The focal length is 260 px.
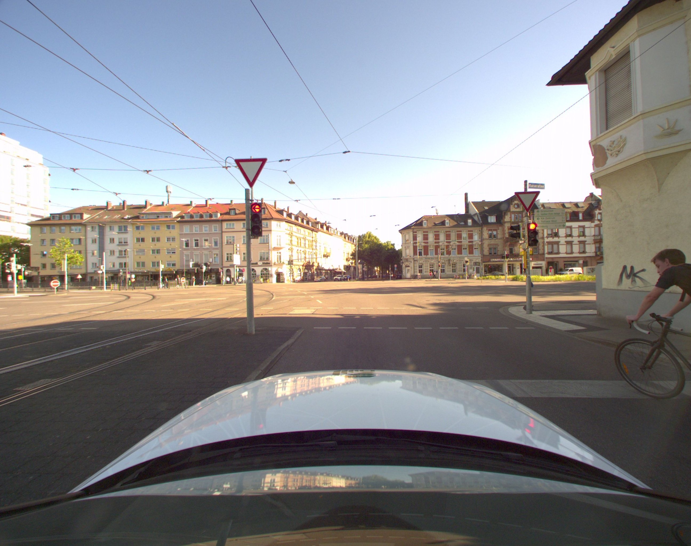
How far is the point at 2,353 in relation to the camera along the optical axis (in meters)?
4.94

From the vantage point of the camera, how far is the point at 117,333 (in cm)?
646

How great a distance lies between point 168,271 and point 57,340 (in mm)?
62696

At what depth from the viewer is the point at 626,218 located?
6.89m

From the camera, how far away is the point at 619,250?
279 inches

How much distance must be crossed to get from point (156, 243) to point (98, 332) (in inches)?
2537

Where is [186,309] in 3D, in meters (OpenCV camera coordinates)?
(-6.98, 1.61, 11.04)

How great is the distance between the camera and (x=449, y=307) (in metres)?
10.7

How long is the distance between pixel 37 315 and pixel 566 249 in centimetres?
7648

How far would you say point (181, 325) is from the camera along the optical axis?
24.6ft

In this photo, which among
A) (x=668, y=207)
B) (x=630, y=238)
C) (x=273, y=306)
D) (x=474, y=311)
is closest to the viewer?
(x=668, y=207)

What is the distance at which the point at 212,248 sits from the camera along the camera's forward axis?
5834 centimetres

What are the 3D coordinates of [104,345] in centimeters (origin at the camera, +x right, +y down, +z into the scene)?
(-522, 154, 548)

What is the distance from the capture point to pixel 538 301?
12.0 meters

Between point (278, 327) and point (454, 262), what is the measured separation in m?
56.5

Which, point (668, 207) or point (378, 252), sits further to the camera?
point (378, 252)

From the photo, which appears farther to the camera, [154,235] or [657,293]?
[154,235]

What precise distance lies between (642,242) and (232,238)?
62521 millimetres

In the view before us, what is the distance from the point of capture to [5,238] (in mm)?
67129

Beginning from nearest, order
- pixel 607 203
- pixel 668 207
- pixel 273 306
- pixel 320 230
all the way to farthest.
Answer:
pixel 668 207 → pixel 607 203 → pixel 273 306 → pixel 320 230

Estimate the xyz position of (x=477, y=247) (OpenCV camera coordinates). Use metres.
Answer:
(28.26, -5.36, 57.40)

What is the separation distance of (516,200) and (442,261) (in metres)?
50.4

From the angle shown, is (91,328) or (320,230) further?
(320,230)
